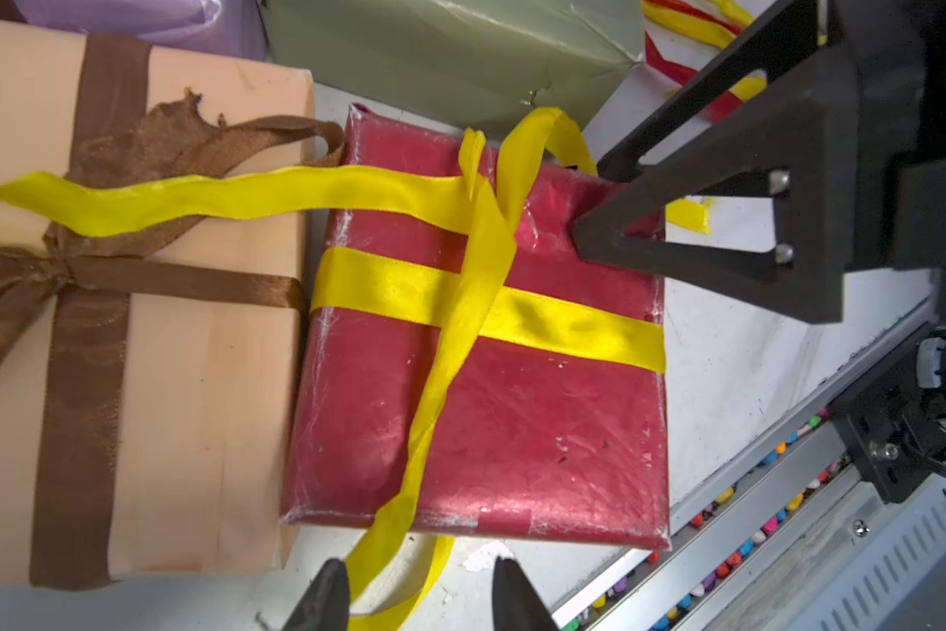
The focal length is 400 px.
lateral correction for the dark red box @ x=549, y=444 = Right by 0.043 meters
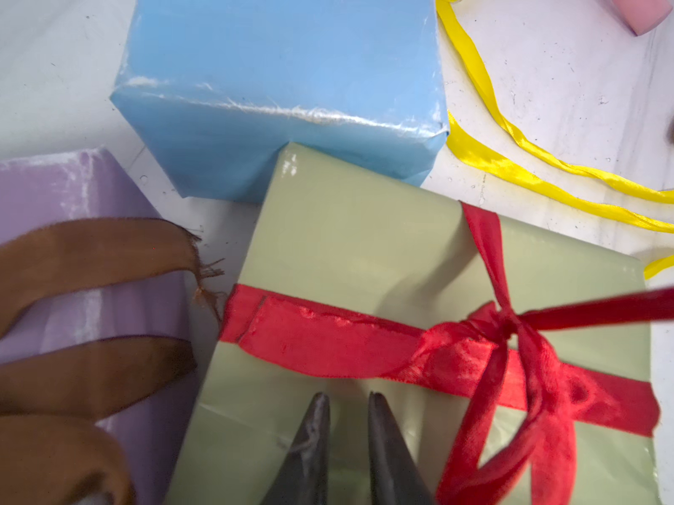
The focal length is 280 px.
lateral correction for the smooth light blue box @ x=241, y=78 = Left by 0.043 meters
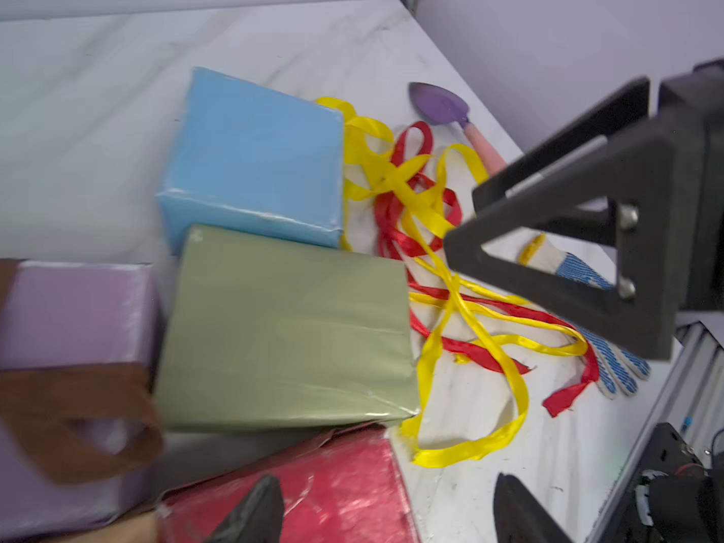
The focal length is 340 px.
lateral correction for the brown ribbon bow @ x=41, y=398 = Left by 0.174 meters
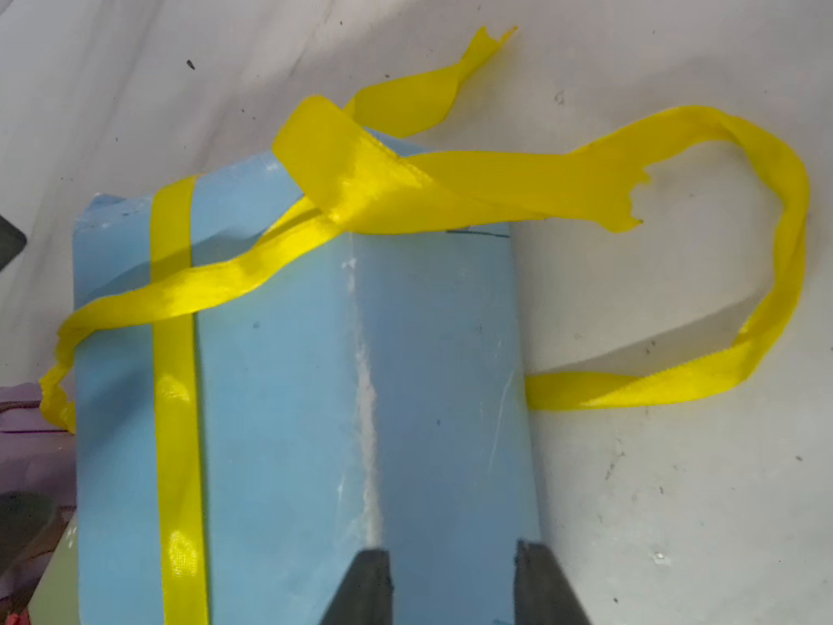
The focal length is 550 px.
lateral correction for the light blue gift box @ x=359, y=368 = Left by 0.020 meters
